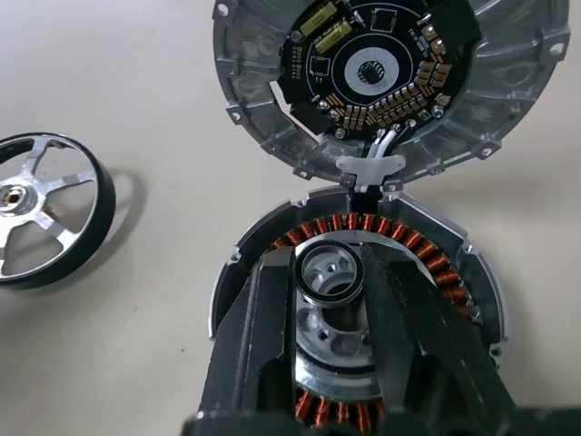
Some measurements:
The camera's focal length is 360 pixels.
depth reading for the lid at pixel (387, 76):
4 inches
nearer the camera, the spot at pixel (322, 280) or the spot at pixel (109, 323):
The spot at pixel (322, 280)
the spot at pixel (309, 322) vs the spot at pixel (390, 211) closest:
The spot at pixel (309, 322)
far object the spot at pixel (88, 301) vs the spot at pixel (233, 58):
The spot at pixel (88, 301)
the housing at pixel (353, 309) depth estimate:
4 inches
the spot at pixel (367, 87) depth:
4 inches
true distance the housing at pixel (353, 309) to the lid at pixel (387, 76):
3 inches
